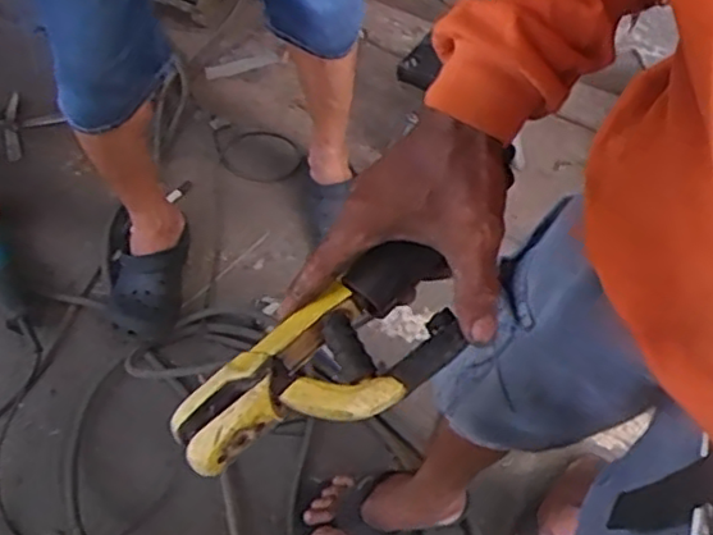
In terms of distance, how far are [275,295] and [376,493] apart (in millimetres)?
379

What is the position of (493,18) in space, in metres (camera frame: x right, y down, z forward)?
(0.071, -0.128, 0.385)

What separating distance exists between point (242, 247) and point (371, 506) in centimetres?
49.3

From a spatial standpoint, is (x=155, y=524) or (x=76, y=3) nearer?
(x=76, y=3)

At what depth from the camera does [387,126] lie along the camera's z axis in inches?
59.84

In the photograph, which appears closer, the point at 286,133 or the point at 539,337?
the point at 539,337

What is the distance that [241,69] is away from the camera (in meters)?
1.608

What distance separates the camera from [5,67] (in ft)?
4.729

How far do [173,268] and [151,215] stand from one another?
0.292 feet

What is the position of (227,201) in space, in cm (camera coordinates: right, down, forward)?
(-23.3, -11.9, 136.2)

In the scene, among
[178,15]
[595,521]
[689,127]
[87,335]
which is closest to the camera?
[689,127]

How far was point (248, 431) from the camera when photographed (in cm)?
41.1

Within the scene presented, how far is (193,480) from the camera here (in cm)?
112.1

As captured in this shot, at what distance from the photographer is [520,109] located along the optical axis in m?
0.403

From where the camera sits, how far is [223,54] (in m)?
1.655

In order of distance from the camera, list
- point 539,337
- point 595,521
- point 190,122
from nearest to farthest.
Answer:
point 539,337
point 595,521
point 190,122

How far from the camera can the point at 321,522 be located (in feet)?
3.452

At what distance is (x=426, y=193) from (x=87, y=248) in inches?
40.07

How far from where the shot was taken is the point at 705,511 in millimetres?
506

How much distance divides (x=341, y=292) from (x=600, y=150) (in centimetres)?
22.4

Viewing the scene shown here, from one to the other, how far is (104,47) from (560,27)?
618 millimetres

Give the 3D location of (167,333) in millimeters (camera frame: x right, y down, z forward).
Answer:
(-296, 102, 1191)

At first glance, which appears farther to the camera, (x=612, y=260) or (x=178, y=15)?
(x=178, y=15)
